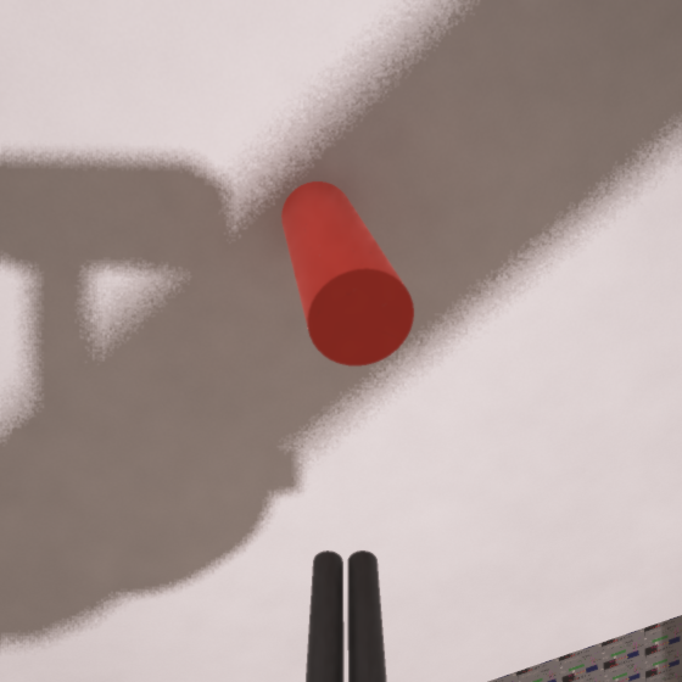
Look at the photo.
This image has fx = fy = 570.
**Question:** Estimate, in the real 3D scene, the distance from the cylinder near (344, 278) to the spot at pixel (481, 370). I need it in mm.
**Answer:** 105 mm

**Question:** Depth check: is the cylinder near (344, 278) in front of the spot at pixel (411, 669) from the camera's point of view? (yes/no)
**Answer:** yes

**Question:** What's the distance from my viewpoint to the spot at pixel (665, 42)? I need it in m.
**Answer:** 0.148 m

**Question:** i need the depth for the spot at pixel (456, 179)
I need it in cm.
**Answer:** 15.7 cm

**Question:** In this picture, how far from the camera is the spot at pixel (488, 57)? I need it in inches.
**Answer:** 5.6 in

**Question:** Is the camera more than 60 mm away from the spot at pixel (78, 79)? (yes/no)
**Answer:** yes

